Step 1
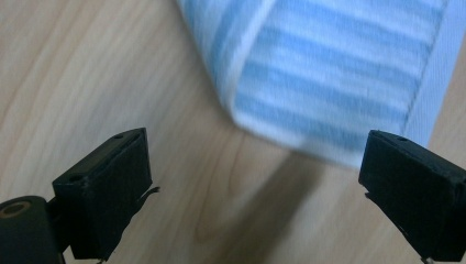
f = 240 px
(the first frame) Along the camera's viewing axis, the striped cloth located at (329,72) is 12.5 cm out.
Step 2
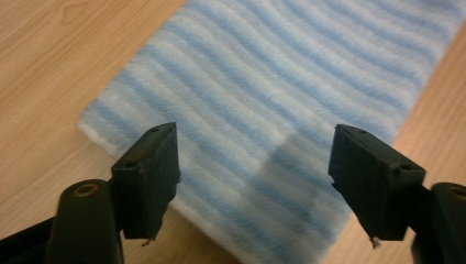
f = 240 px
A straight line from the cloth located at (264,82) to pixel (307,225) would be 8.0 cm long.
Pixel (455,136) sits 14.4 cm from the camera.
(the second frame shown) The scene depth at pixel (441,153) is 14.2 cm.
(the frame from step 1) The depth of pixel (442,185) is 6.2 cm.
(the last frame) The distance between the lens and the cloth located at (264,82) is 13.6 cm.
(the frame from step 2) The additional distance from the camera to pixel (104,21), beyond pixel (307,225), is 3.3 cm.
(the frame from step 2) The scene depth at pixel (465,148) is 14.2 cm.
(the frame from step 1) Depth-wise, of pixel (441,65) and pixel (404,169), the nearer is pixel (404,169).
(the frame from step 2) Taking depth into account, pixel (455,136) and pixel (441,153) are 1.5 cm apart.
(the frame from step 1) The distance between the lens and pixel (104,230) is 6.8 cm.
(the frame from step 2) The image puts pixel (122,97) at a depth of 12.8 cm.
